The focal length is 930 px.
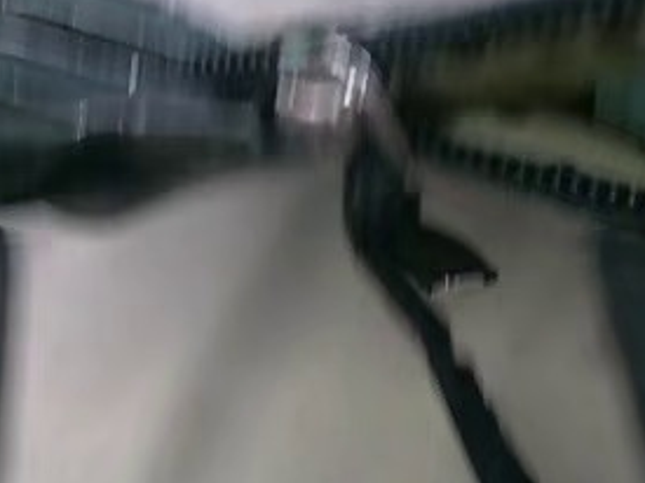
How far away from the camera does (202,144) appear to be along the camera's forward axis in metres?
0.100

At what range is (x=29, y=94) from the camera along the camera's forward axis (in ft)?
0.333

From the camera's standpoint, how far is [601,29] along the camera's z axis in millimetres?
98

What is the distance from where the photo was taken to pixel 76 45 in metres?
0.105

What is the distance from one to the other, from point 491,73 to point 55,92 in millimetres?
49

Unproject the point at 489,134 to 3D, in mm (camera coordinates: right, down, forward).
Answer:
(19, -12, 109)

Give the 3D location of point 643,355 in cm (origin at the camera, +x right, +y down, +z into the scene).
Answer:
(3.0, 1.0, 9.3)

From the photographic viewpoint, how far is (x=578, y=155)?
0.338 feet

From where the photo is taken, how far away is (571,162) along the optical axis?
10.3 centimetres

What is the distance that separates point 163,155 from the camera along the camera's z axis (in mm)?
102

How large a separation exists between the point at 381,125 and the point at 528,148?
0.017 meters

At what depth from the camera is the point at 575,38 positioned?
0.099 m

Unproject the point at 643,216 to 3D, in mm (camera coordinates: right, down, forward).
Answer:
(31, -3, 95)

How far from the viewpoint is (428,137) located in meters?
0.109
